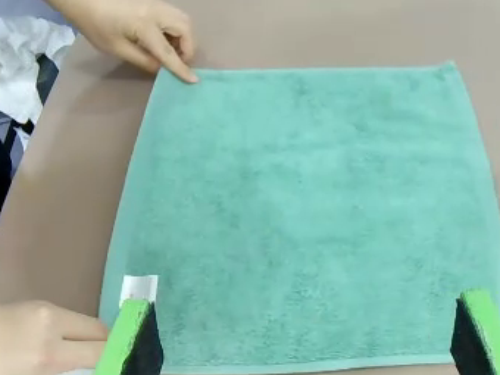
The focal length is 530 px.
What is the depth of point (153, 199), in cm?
48.3
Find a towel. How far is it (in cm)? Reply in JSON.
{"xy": [312, 212], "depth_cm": 47.4}
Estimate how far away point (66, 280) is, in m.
0.433
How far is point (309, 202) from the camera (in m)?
0.480
